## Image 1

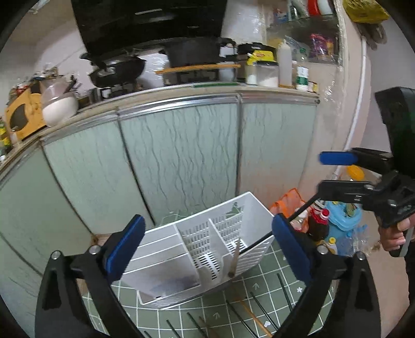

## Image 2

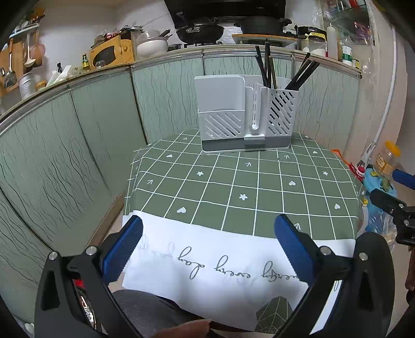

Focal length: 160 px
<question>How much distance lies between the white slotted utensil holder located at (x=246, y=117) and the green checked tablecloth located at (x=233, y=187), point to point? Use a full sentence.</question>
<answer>Measured in 3D, the distance from the white slotted utensil holder located at (x=246, y=117) to the green checked tablecloth located at (x=233, y=187) is 6.5 in.</answer>
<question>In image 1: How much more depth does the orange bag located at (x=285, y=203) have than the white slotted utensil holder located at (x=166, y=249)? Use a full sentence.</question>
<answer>From the camera, the orange bag located at (x=285, y=203) is more distant than the white slotted utensil holder located at (x=166, y=249) by 21.7 in.</answer>
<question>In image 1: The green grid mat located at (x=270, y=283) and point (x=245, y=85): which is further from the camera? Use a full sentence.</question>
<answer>Of the green grid mat located at (x=270, y=283) and point (x=245, y=85), the one sitting further away is point (x=245, y=85).</answer>
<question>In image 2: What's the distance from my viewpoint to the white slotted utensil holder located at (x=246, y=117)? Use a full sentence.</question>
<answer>The range from the camera to the white slotted utensil holder located at (x=246, y=117) is 13.4 in.</answer>
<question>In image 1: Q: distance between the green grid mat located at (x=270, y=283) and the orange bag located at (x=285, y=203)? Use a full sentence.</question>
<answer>The actual distance between the green grid mat located at (x=270, y=283) and the orange bag located at (x=285, y=203) is close to 21.0 in.</answer>
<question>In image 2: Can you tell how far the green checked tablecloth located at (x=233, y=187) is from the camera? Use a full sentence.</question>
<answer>The z-distance from the camera to the green checked tablecloth located at (x=233, y=187) is 11.8 in.</answer>
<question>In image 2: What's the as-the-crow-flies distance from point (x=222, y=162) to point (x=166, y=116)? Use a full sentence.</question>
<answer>Between point (x=222, y=162) and point (x=166, y=116), the distance is 27.0 in.</answer>
